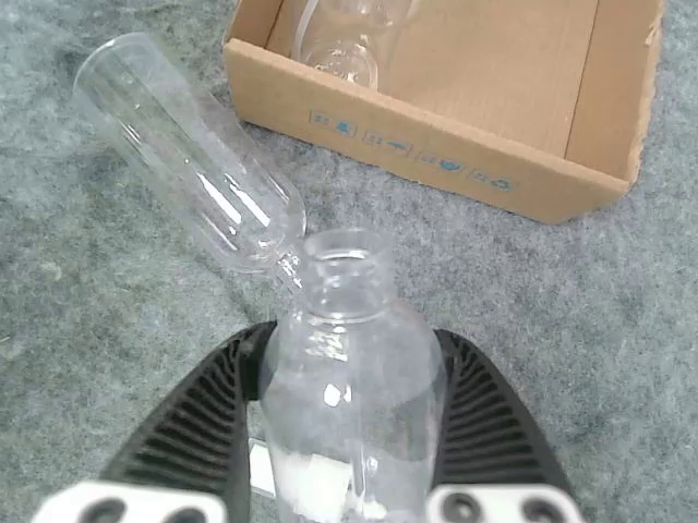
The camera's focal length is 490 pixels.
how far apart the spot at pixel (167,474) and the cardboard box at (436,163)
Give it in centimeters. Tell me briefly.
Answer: Going straight from the spot at pixel (167,474) to the cardboard box at (436,163) covers 15.1 centimeters.
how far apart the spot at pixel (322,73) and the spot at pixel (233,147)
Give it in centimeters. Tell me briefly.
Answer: Going straight from the spot at pixel (322,73) to the spot at pixel (233,147) covers 6.5 centimeters.
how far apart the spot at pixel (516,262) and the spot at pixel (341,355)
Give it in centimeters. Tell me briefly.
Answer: Going straight from the spot at pixel (516,262) to the spot at pixel (341,355) covers 13.3 centimeters.
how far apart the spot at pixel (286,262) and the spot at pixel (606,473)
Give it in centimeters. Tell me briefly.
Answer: Going straight from the spot at pixel (286,262) to the spot at pixel (606,473) covers 16.4 centimeters.
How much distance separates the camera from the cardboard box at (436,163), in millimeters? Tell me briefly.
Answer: The cardboard box at (436,163) has a depth from the camera of 196 millimeters.
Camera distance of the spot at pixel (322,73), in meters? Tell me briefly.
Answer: The distance between the lens and the spot at pixel (322,73) is 0.164 meters.
